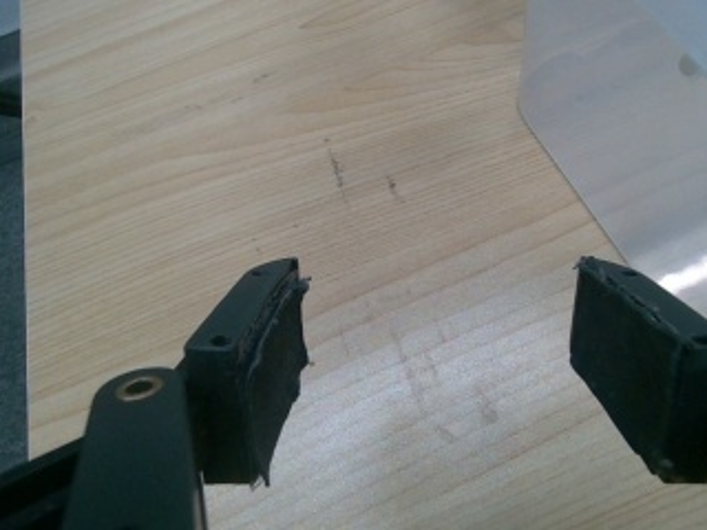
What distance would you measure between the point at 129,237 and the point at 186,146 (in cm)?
5.3

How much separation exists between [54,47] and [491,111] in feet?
0.863

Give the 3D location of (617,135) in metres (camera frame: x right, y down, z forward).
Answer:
(0.085, -0.041, 0.147)

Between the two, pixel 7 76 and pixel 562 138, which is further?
pixel 7 76

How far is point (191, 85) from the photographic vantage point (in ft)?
0.859

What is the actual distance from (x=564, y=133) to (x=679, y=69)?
70 millimetres

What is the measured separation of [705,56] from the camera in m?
0.096

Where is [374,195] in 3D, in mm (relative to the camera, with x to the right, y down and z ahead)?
(10, -30, 209)

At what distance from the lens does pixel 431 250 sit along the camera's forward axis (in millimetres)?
192

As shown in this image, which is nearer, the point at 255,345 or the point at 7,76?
the point at 255,345

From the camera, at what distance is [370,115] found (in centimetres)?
22.8

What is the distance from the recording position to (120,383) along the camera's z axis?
0.070 meters

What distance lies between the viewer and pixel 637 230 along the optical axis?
160 mm

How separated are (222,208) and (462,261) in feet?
0.366

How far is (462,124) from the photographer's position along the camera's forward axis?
0.214 metres

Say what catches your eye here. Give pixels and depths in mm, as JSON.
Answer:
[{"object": "wall", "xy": [694, 164], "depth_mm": 119}]

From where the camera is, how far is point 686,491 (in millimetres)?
140

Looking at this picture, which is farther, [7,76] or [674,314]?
[7,76]
